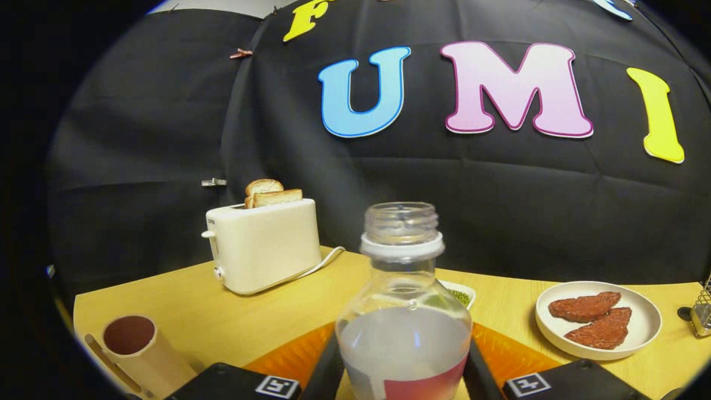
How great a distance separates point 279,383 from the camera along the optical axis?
6.5 centimetres

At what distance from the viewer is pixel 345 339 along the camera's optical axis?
9.0 cm

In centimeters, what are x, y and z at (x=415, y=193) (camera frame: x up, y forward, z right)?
(1.9, 56.3, 13.9)

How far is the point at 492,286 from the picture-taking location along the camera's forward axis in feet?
1.097

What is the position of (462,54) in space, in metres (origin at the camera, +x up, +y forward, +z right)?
(0.418, 0.463, 0.232)

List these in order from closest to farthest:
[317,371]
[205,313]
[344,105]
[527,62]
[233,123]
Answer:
[317,371] → [205,313] → [527,62] → [344,105] → [233,123]

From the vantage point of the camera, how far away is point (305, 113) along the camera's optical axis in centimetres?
75.4

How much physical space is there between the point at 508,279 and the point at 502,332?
17.0 cm

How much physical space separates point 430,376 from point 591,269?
21.27 inches

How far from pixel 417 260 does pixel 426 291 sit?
18mm

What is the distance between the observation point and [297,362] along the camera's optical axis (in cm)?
8.9

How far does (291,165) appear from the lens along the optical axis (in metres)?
0.801

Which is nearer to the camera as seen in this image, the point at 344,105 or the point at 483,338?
the point at 483,338

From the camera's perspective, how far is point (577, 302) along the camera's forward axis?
0.206 meters

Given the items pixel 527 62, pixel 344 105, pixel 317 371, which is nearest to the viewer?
pixel 317 371

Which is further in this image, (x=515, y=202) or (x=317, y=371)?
(x=515, y=202)

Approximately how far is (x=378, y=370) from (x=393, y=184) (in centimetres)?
54.0

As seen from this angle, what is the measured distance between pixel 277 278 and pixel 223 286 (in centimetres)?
13.2

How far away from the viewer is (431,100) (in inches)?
20.55

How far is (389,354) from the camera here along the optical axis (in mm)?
76

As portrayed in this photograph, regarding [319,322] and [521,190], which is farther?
[521,190]

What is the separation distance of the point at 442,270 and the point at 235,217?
0.387m

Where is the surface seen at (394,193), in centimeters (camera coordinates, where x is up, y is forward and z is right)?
(1.7, 59.6, 9.4)
